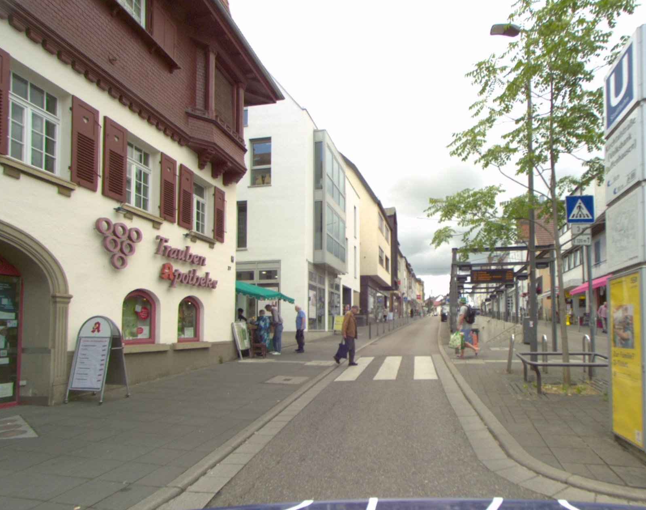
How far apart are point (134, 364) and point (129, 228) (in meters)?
2.79

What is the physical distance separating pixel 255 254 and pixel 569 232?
14.0m

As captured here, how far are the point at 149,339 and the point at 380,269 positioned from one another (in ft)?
100

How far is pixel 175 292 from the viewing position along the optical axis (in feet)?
31.0

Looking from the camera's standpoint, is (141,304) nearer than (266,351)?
Yes

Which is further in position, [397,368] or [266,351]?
[266,351]

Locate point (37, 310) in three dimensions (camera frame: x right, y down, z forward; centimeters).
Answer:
(-451, 95, 657)

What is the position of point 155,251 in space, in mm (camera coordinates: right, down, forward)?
(-3569, -5, 8777)

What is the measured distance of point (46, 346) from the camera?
646 centimetres

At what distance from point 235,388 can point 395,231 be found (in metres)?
38.6

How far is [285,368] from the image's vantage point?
410 inches

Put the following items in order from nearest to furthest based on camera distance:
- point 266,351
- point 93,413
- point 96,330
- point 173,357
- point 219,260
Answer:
point 93,413 → point 96,330 → point 173,357 → point 219,260 → point 266,351

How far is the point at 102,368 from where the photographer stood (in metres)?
6.30

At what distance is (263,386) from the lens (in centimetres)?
811

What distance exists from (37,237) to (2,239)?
21.4 inches

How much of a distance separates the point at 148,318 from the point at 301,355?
591 centimetres

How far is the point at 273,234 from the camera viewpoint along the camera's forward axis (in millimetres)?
18381

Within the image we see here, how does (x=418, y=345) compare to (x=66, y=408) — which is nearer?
(x=66, y=408)

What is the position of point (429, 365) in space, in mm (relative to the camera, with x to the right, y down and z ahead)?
(2866, 2913, 9210)

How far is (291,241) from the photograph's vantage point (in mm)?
18035

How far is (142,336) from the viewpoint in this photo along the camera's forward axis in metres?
8.60

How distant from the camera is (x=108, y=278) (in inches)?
305

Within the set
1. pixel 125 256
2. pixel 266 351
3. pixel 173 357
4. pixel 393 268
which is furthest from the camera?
pixel 393 268
